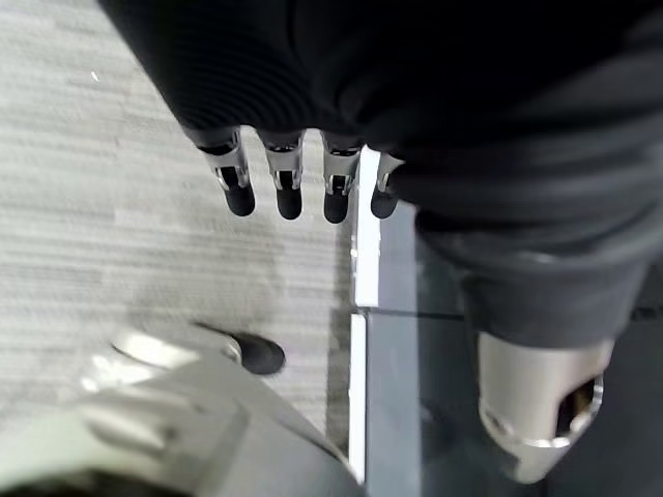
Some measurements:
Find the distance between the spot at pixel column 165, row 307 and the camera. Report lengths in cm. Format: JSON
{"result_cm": 56.4}
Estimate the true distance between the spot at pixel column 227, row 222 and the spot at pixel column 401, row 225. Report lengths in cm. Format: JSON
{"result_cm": 33.0}
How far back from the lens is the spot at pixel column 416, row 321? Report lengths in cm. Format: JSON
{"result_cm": 53.1}
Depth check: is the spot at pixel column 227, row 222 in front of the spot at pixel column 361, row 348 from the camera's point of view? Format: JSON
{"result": false}
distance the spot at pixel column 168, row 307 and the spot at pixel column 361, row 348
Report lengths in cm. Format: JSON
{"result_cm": 34.4}
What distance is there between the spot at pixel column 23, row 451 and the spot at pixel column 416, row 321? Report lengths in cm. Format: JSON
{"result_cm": 47.1}
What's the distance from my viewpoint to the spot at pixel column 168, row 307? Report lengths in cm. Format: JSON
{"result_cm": 56.5}
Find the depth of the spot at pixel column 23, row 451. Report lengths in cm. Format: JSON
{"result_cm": 15.6}
